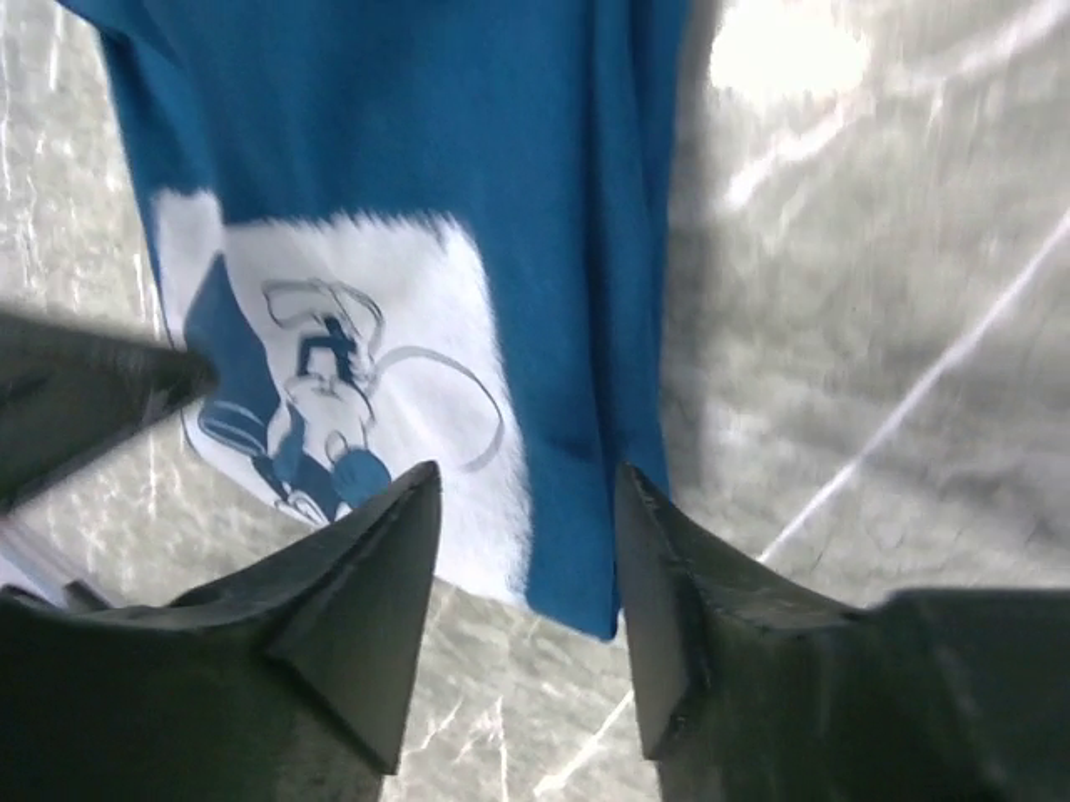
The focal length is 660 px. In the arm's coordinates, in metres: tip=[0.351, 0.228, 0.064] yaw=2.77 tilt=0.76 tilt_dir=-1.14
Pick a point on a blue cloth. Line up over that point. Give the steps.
Blue cloth: pixel (403, 199)
Going straight down, the gripper lands at: (584, 439)
Gap right in the image ≈ -0.051 m
Gap up in the image ≈ 0.057 m
Image right, in the arm's axes = (cos(yaw), sin(yaw)) = (cos(2.77), sin(2.77)) = (-0.932, 0.363)
Image up, in the arm's axes = (-sin(yaw), cos(yaw)) = (-0.363, -0.932)
Move = gap right × image right + gap up × image up = -0.051 × (-0.932, 0.363) + 0.057 × (-0.363, -0.932) = (0.027, -0.072) m
New position = tip + move = (0.351, 0.228) + (0.027, -0.072) = (0.378, 0.156) m
Length of the move = √(0.027² + (-0.072)²) = 0.077 m
Lined up before the move (within 0.02 m)? 0.077 ≥ 0.02, so no
